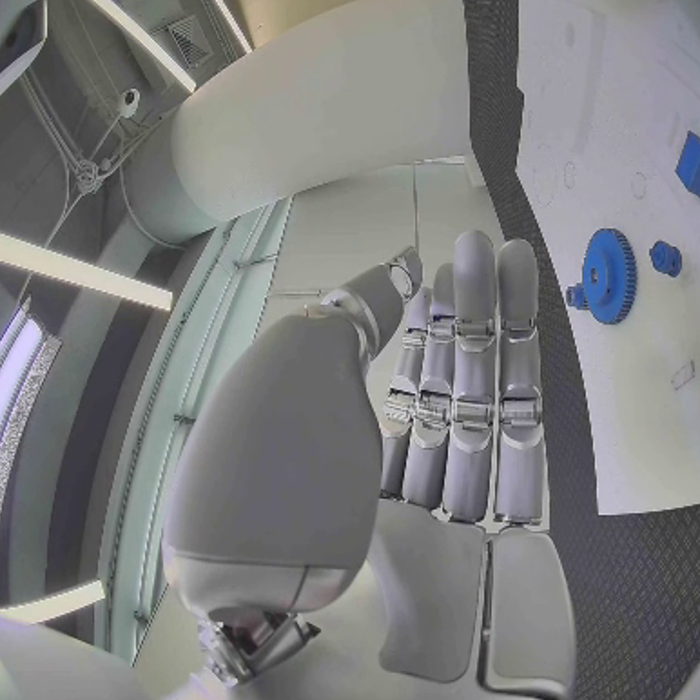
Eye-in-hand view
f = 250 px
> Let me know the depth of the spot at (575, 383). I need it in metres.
0.199 metres.
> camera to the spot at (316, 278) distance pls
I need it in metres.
1.359 metres.
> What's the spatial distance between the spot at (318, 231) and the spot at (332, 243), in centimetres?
17.8 centimetres.
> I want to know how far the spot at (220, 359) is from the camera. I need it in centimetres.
158.1 centimetres.
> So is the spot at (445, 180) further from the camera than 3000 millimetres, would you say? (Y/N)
N.
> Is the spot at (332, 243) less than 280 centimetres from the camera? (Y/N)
Y.
